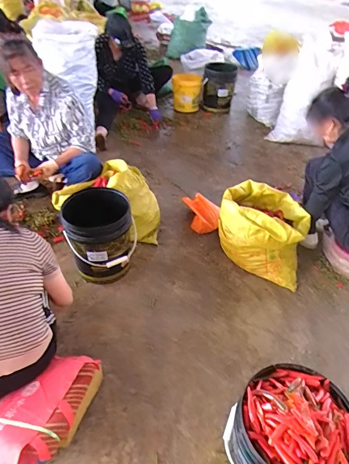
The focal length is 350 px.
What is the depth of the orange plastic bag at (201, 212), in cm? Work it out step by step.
Endpoints: (197, 193), (210, 233)
Real size ≈ 23.7 cm
Size in pixels = √((210 − 197)² + (233 − 193)²) = 42 px
Depth = focal length × real size ÷ size in pixels = 350 × 23.7 ÷ 42 = 197.5 cm
